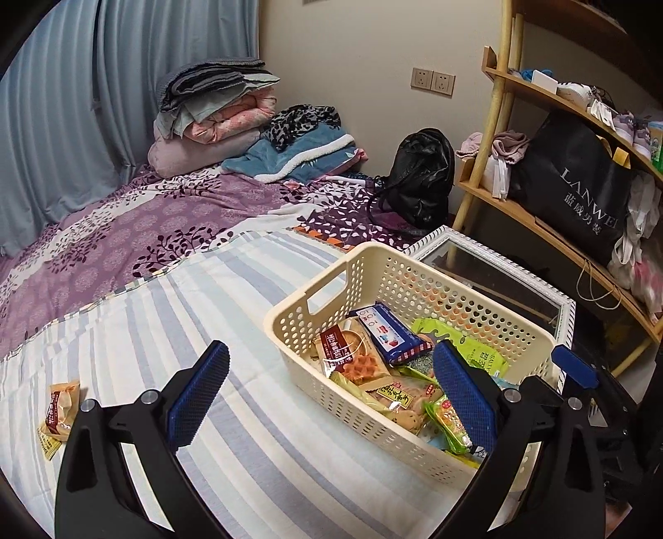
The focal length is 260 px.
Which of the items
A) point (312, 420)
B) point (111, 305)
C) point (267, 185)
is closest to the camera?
point (312, 420)

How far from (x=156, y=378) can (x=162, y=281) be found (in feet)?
0.767

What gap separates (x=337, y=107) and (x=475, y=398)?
125.4 centimetres

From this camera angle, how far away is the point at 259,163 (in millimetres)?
1035

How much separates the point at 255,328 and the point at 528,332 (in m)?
0.357

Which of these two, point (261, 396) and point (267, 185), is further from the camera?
point (267, 185)

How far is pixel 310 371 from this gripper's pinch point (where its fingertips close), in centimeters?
7.4

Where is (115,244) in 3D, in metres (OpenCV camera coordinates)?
(-0.686, -0.090, 0.604)

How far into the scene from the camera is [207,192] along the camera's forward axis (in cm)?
83.7

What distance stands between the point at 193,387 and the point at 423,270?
0.278m

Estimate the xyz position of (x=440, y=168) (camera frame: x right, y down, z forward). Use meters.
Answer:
(0.326, -0.303, 0.651)

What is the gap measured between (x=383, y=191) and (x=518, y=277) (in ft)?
1.582

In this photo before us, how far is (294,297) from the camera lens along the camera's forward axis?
0.249 m

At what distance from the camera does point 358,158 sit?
105.5 centimetres

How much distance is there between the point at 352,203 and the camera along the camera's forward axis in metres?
0.860

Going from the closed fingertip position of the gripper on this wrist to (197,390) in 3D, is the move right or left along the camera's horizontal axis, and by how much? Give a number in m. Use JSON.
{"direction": "left", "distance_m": 0.048}

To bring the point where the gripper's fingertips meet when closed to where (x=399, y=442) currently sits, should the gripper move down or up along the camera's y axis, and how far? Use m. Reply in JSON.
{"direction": "down", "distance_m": 0.105}

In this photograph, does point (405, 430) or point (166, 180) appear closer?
point (405, 430)

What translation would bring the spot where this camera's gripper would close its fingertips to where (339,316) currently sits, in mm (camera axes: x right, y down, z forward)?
(14, 24, 204)

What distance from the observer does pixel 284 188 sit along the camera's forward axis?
2.981 ft

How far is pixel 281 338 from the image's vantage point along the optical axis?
246mm

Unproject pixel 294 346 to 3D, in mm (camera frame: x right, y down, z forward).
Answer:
(-38, 84, 279)

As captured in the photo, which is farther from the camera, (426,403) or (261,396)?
(261,396)

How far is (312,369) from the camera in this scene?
190 mm

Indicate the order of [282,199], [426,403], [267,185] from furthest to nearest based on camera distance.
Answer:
1. [267,185]
2. [282,199]
3. [426,403]

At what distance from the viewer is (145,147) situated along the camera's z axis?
995 millimetres

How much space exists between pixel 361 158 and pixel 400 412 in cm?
106.7
